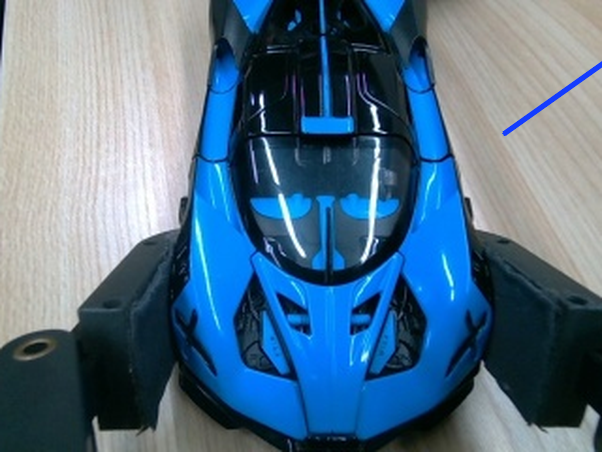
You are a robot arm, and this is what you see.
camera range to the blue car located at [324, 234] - 7.5 centimeters
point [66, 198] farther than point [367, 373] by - 5.3 centimeters
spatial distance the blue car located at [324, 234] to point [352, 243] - 0.5 centimeters
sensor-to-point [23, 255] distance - 11.4 centimeters
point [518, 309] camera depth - 7.2 centimeters
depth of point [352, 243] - 7.5 centimeters
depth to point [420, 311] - 7.3 centimeters
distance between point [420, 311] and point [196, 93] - 11.0 centimeters
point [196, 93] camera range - 14.3 centimeters
